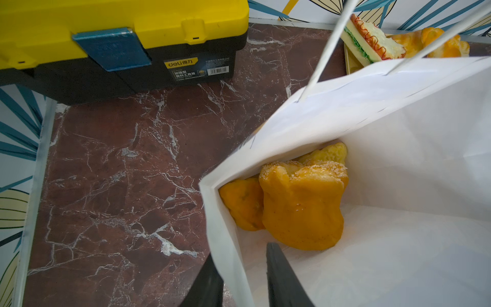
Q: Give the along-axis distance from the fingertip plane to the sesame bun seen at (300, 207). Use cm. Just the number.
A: 6.9
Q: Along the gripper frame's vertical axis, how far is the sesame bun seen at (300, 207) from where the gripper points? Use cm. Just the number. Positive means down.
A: 3.7
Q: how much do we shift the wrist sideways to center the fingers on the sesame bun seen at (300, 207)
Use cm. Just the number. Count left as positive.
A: -5.5
